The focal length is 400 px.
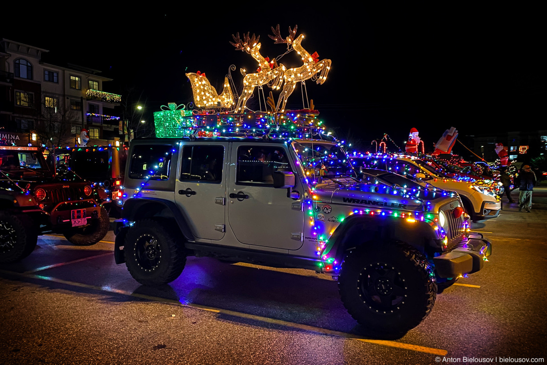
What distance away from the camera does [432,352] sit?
3.68 meters

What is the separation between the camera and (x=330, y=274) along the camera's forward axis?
6133mm

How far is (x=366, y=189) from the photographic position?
4422 millimetres

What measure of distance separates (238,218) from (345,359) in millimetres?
2134

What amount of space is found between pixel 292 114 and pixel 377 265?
2.24 meters

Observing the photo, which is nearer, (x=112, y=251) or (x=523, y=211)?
(x=112, y=251)

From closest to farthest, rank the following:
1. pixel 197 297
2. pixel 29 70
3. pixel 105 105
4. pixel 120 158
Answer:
1. pixel 197 297
2. pixel 120 158
3. pixel 29 70
4. pixel 105 105

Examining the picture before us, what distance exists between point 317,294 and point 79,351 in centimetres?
288

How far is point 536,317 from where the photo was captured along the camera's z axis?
14.7 ft

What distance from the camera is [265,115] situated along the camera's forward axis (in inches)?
208

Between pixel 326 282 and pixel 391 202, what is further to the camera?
pixel 326 282

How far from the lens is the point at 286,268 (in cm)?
672

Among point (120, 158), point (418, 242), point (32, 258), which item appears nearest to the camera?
point (418, 242)

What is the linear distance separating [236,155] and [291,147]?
0.75 m

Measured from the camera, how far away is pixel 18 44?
35844 millimetres

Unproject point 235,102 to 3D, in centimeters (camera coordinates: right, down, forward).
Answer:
(-90, -191, 965)

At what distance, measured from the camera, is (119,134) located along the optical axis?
46.8m

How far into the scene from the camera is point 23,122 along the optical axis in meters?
36.8

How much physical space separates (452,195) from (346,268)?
1.59 m

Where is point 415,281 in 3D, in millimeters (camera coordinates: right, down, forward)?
(1392, 969, 3951)

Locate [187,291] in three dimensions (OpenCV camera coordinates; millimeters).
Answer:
(-1160, 1474, 5461)

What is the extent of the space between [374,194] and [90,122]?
44454 mm
